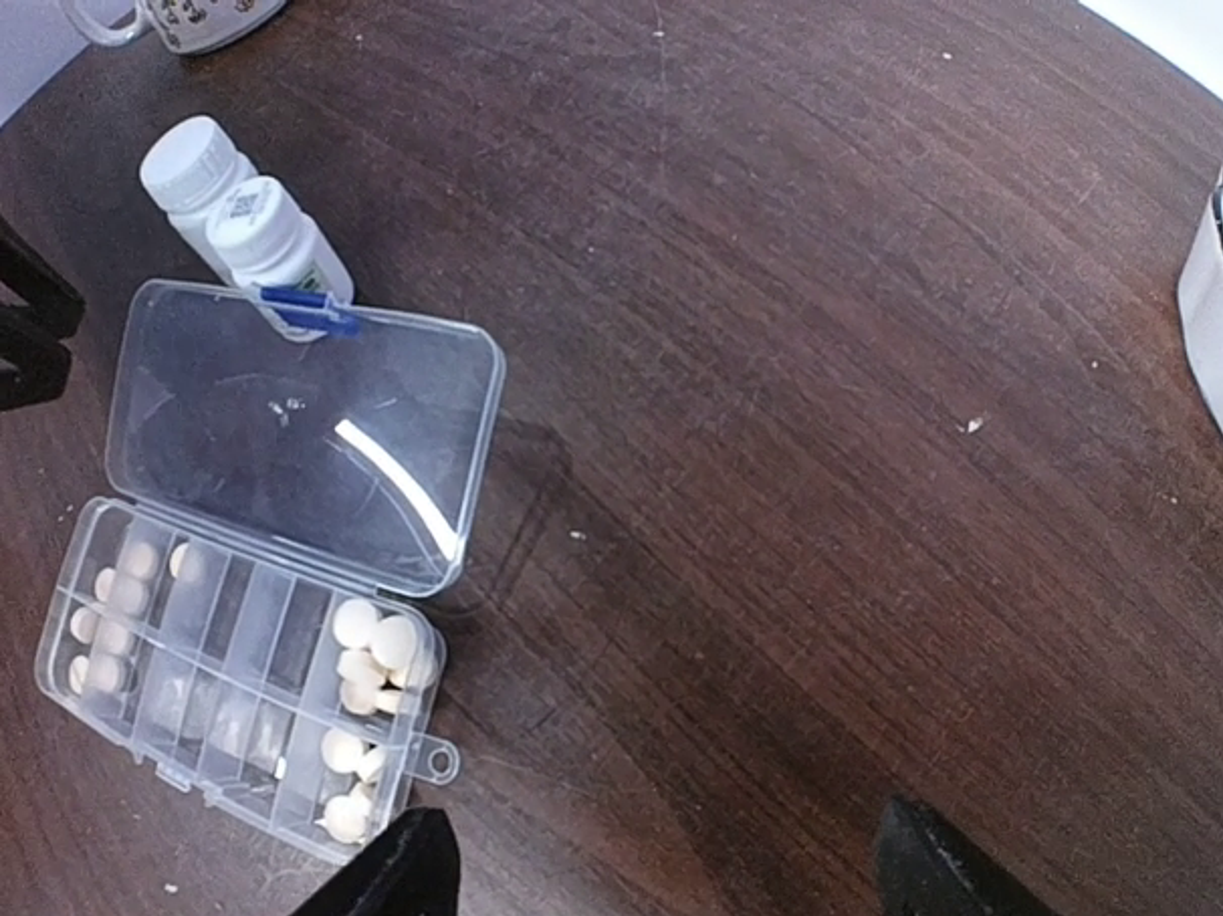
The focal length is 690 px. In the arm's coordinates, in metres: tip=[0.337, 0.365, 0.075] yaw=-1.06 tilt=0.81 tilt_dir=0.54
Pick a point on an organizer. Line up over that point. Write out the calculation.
Organizer: at (243, 687)
Spot straight below the gripper: (674, 812)
Error right in the picture ≈ -0.115 m
Error up in the picture ≈ 0.024 m
Picture right, in the arm's axes = (cos(yaw), sin(yaw)) = (cos(-1.06), sin(-1.06)) = (0.489, -0.872)
Picture up, in the arm's axes = (-sin(yaw), cos(yaw)) = (0.872, 0.489)
Move = error right * picture right + error up * picture up = -0.115 * (0.489, -0.872) + 0.024 * (0.872, 0.489) = (-0.035, 0.112) m
Target = tip + move = (0.337, 0.365) + (-0.035, 0.112) = (0.302, 0.477) m
Length of the move = sqrt((-0.035)^2 + 0.112^2) = 0.117 m
Lined up before moving (within 0.02 m)? 0.117 >= 0.02, so no
